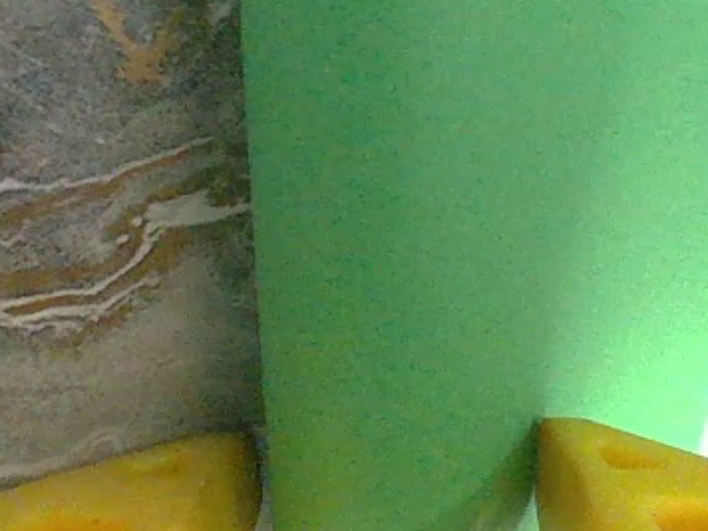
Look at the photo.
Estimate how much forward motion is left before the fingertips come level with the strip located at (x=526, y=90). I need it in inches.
0.3 inches
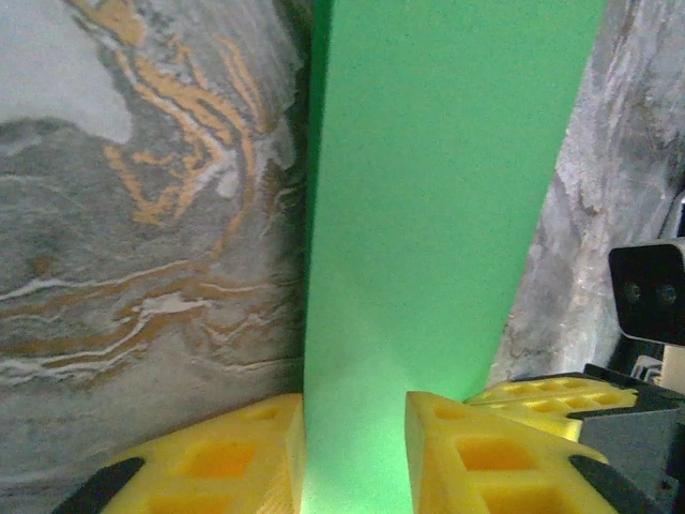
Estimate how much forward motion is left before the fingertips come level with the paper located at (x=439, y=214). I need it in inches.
1.1 inches
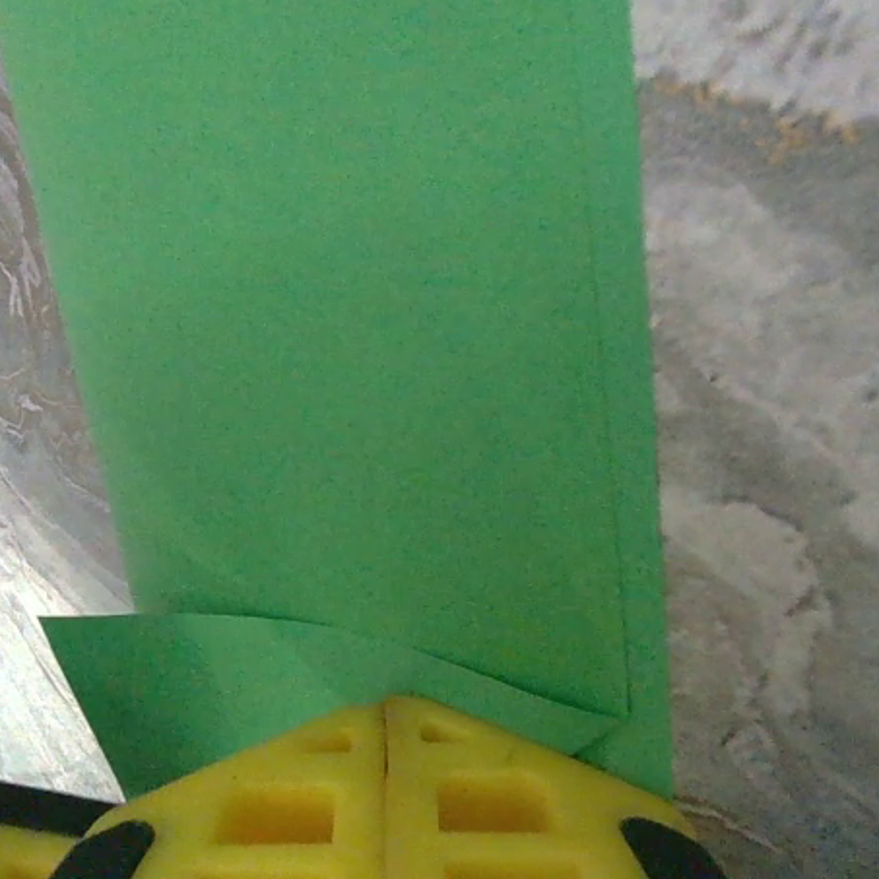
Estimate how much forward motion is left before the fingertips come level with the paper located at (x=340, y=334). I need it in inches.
0.4 inches
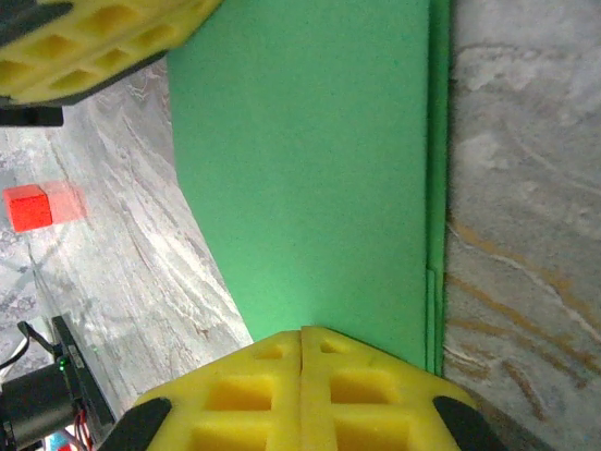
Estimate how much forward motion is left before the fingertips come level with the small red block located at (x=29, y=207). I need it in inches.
10.5 inches
